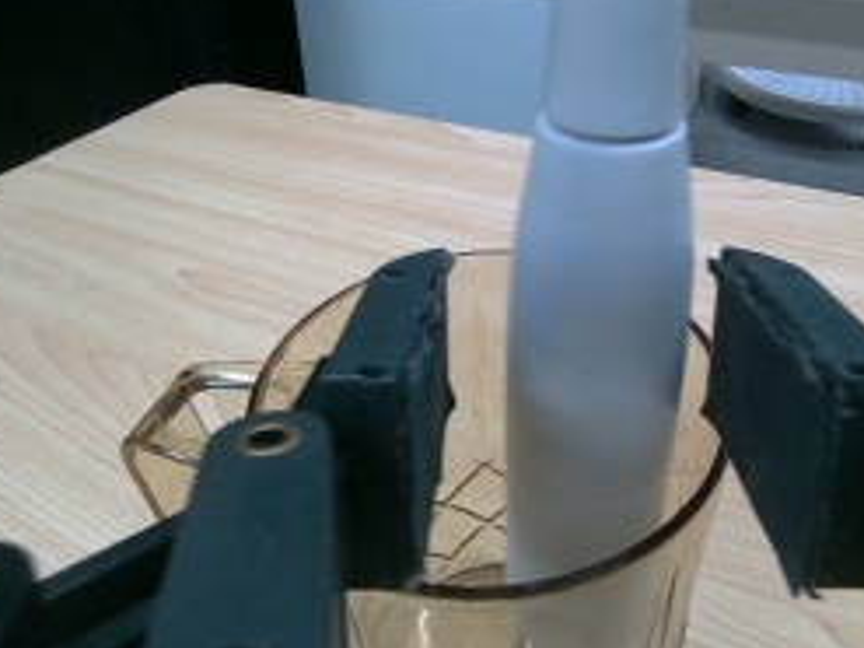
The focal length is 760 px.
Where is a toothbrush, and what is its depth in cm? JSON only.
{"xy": [599, 267], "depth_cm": 8.7}
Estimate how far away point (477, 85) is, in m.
1.447
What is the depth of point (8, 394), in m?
0.268
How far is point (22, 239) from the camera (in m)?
0.353
